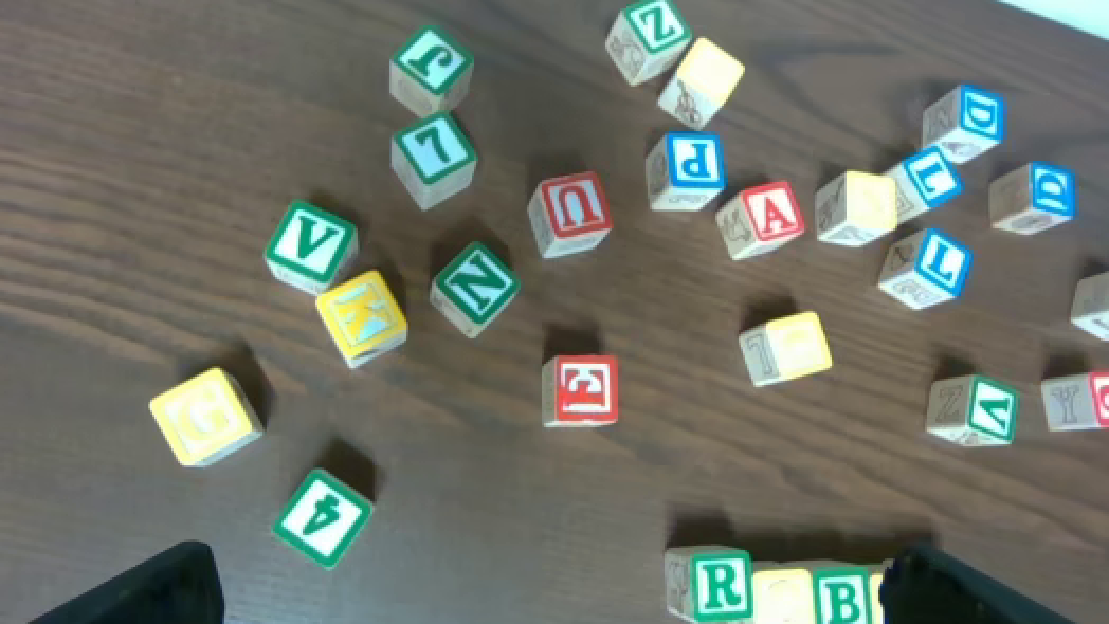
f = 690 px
required jaw opening for the yellow block @ 200,411 ... 3.2 cm
camera depth of the yellow block @ 200,411 ... 27.5 cm
